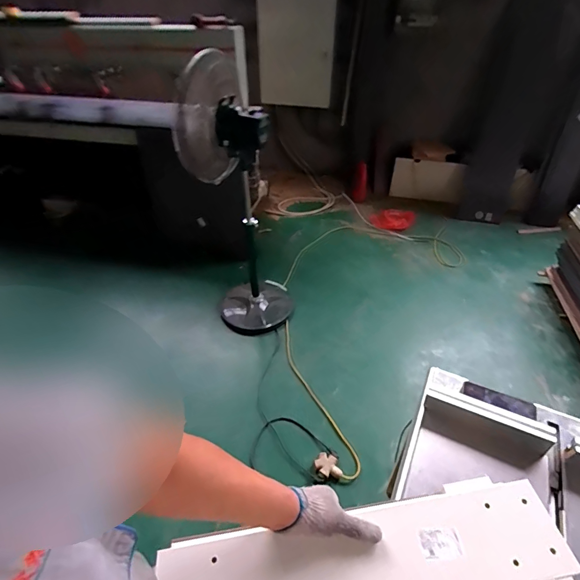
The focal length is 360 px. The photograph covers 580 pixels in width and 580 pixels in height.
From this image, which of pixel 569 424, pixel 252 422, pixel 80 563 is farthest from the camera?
pixel 252 422

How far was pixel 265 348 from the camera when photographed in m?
1.944

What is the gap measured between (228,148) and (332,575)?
4.676 feet

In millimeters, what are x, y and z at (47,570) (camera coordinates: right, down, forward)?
(-142, 164, 213)

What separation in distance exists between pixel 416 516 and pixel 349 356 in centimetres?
134.0

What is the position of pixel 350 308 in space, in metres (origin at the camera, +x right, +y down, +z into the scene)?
(0.357, 0.109, 2.143)

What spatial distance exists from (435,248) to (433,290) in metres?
0.450

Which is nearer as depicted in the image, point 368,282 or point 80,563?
point 80,563

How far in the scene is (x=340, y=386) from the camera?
176.6cm

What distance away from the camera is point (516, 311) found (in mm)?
2228

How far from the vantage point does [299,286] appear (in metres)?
2.260

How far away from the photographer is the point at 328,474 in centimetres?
146.0

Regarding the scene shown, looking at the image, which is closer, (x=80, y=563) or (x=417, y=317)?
(x=80, y=563)

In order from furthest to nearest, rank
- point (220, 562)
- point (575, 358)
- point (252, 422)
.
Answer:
point (575, 358) > point (252, 422) > point (220, 562)

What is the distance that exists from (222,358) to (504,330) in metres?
1.613

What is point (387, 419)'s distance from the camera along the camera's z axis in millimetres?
1591

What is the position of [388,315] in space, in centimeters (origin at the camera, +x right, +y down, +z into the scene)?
(57.9, 14.9, 212.8)

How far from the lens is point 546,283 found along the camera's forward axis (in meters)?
2.388

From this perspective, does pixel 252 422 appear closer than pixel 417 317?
Yes

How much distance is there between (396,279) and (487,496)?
6.395ft

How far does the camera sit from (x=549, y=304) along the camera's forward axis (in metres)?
2.273

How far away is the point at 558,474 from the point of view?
740mm

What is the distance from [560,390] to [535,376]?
0.117m
